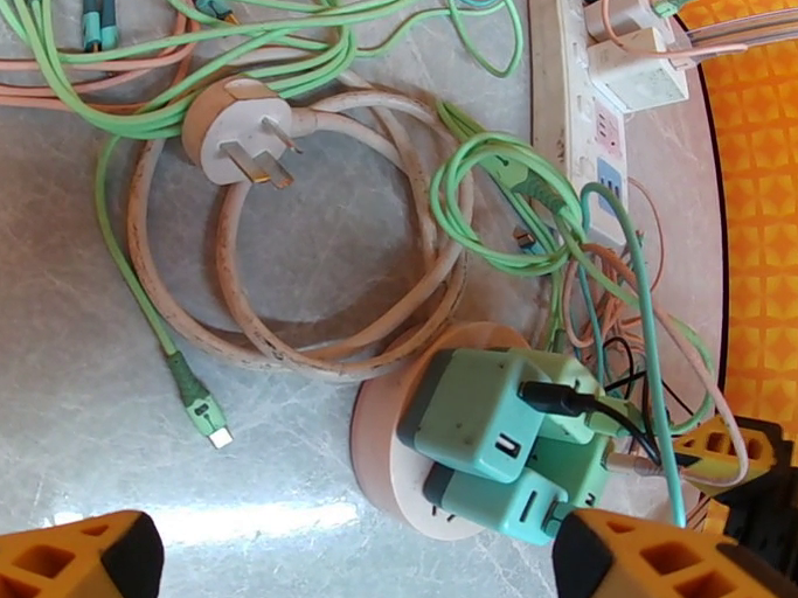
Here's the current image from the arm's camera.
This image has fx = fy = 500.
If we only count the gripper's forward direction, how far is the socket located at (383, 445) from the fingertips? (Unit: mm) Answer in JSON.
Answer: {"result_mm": 75}
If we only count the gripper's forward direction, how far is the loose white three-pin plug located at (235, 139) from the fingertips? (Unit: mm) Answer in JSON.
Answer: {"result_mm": 97}
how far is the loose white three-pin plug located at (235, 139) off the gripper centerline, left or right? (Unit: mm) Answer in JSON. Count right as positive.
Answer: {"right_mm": -39}
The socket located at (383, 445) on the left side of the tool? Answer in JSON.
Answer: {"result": false}
